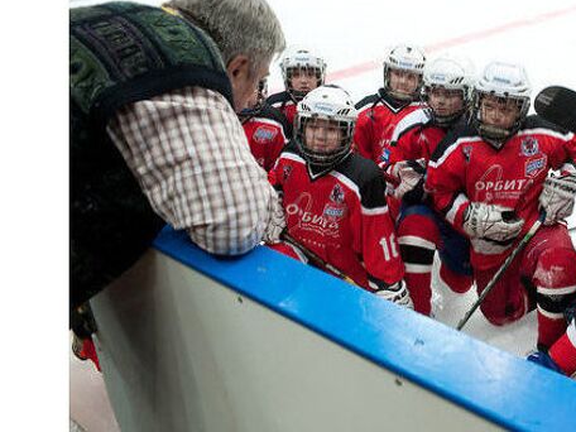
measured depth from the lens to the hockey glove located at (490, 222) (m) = 4.3
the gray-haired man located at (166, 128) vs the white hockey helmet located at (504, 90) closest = gray-haired man
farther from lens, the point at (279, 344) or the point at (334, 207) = point at (334, 207)
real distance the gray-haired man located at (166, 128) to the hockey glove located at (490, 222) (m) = 2.3
